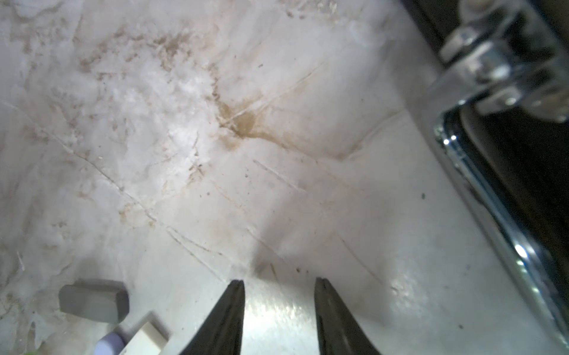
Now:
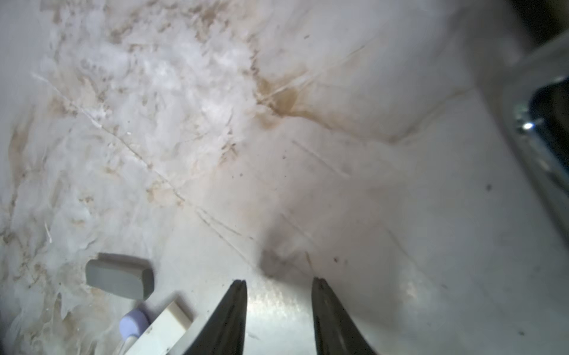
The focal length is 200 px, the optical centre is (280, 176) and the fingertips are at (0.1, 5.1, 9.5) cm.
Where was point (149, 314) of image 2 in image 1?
[125, 337]
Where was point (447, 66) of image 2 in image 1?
[381, 90]
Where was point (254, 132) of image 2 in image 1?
[218, 153]
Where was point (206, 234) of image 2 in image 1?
[178, 253]
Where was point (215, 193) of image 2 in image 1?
[185, 212]
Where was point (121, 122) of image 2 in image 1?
[92, 147]
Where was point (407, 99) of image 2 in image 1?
[350, 120]
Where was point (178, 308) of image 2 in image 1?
[154, 328]
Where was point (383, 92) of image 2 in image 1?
[329, 114]
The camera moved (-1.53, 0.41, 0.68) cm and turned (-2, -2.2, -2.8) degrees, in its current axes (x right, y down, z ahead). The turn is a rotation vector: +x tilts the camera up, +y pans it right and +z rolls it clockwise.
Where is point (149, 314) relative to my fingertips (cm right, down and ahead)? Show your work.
In image 1: (125, 337)
Lens distortion: small
Corrected for the turn = (125, 337) rotated by (2, 2.2, 2.8) degrees = (134, 314)
Shift in x = 134 - 149 = -15 px
Pixels from centre = 134 - 280 = -146 px
Depth = (focal length * move right - pixels from centre * move ahead) / shift = (200 * (-1.53) - (-146) * 0.68) / (-15) = (-306 - (-99.28)) / (-15) = -206.72 / (-15) = 13.8 cm
Right of the camera: about -9.0 cm
Down from the camera: about 9.0 cm
From the fingertips = (right, down, depth) - fingertips = (-9.0, 9.0, 13.8) - (0.1, 5.1, 9.5) = (-9.1, 3.9, 4.3) cm
Between the fingers? no
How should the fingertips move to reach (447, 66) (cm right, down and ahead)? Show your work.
In image 1: (381, 90)
Lens distortion: small
Corrected for the turn = (381, 90) rotated by (2, 2.2, 2.8) degrees = (397, 85)
Shift in x = 397 - 447 = -50 px
Pixels from centre = 397 - 280 = 117 px
Depth = (focal length * move right - pixels from centre * move ahead) / shift = (200 * (-1.53) - 117 * 0.68) / (-50) = (-306 - 79.56) / (-50) = -385.56 / (-50) = 7.7 cm
Right of the camera: about 6.5 cm
Down from the camera: about -4.0 cm
From the fingertips = (right, down, depth) - fingertips = (6.5, -4.0, 7.7) - (0.1, 5.1, 9.5) = (6.4, -9.1, -1.8) cm
Between the fingers? no
